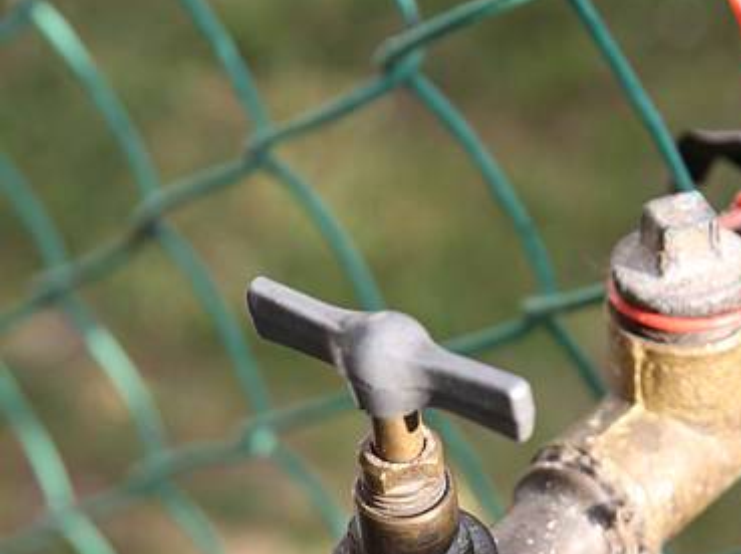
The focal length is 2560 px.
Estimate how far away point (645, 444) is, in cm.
52.2
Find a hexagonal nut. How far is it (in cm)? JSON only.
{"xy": [683, 259], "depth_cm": 48.8}
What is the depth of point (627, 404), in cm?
52.5
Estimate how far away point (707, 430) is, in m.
0.521
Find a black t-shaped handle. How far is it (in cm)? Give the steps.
Position in the image: (392, 360)
Edges: (248, 300), (533, 420)
Size in pixels = √((533 − 248)² + (420 − 300)²) = 309 px
Real size ≈ 5.3 cm
Distance from the camera = focal length × real size / size in pixels = 2560 × 5.3 / 309 = 43.9 cm
